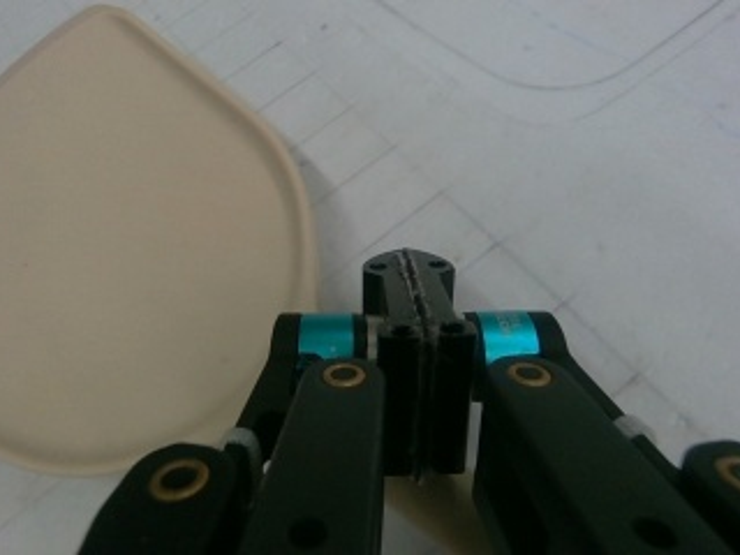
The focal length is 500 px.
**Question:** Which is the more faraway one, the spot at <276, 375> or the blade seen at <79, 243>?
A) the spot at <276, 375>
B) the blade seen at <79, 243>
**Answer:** B

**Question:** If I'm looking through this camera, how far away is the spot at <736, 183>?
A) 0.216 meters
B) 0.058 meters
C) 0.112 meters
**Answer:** C

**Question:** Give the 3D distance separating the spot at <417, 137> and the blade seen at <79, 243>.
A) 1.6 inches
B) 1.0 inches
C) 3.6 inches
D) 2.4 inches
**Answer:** C

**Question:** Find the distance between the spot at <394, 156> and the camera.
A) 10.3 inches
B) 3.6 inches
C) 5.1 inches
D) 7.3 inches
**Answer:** C

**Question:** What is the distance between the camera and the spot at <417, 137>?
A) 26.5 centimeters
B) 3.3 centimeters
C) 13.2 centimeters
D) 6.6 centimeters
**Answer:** C

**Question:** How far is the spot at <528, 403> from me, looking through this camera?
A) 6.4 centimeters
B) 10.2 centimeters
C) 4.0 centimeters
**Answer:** A

